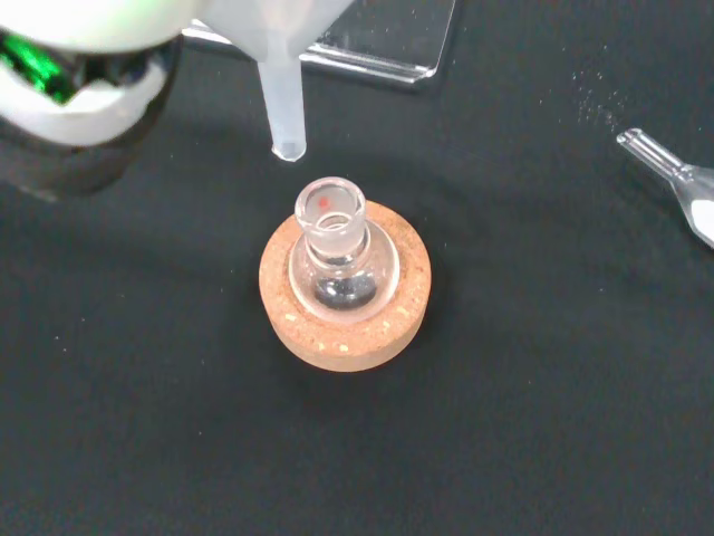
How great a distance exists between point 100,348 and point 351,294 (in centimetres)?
12.5

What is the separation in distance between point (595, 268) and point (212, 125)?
21.7cm

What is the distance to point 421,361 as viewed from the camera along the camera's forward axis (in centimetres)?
32.4

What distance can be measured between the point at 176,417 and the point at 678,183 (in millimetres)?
273

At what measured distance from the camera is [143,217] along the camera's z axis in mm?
355

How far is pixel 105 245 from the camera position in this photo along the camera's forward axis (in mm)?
348

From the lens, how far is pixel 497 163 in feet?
1.21

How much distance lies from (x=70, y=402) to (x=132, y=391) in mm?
28

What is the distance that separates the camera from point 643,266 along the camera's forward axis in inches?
13.55

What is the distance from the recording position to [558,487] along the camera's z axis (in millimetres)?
301

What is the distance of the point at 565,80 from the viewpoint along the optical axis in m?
0.39

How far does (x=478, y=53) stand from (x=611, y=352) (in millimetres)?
188

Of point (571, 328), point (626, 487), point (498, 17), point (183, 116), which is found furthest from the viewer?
point (498, 17)

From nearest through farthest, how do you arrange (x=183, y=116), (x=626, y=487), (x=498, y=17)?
(x=626, y=487) → (x=183, y=116) → (x=498, y=17)

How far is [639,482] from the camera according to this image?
0.992 ft

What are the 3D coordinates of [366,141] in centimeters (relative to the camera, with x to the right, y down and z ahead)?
(0.4, -7.0, 37.4)

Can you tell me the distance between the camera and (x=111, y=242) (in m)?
0.35

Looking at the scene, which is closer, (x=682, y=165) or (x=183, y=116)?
(x=682, y=165)

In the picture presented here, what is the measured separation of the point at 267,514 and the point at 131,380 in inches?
3.50

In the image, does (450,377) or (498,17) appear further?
(498,17)

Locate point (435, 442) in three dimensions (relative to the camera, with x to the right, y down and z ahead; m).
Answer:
(0.034, 0.079, 0.309)

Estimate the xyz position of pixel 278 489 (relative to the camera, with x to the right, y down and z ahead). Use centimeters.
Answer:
(-3.6, 9.7, 30.1)

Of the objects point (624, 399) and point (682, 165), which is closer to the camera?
point (624, 399)
